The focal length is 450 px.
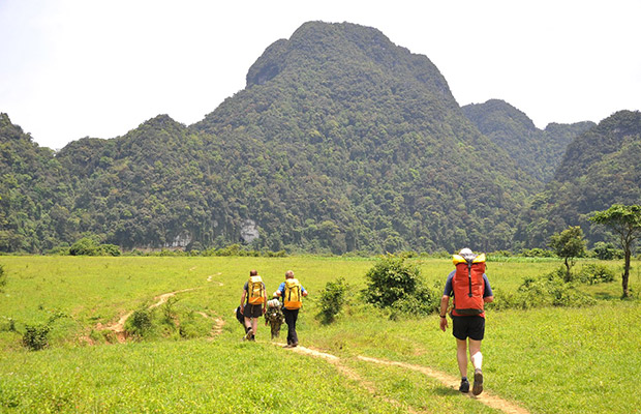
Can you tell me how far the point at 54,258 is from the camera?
4950 centimetres

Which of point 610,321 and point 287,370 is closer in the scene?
point 287,370

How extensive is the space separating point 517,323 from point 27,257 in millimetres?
55386

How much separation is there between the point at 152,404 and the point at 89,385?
2.06 meters

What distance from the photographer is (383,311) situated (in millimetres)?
22609

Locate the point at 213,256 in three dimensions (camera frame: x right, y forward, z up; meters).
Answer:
(-16.00, 67.12, -7.34)

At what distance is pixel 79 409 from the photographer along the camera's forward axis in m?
6.58

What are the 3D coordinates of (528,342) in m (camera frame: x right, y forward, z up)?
(6.27, 13.52, -4.06)

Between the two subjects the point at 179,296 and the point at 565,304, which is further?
the point at 179,296

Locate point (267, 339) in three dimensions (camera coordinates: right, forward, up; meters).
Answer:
(-1.93, 16.27, -4.81)

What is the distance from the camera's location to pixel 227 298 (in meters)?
27.1

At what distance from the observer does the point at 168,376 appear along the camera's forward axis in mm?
8633

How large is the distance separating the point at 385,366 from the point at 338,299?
12016 millimetres

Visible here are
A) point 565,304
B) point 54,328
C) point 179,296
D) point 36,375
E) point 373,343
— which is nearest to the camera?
point 36,375

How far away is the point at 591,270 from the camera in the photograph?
1151 inches

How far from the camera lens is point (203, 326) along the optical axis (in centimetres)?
2123

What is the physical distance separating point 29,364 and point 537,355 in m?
12.5

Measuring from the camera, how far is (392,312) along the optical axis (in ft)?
72.5

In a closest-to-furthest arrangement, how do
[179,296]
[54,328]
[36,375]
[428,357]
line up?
[36,375] → [428,357] → [54,328] → [179,296]

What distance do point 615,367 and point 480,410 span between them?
184 inches

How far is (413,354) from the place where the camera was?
13555 mm

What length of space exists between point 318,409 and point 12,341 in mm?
15205

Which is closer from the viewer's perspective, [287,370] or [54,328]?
[287,370]
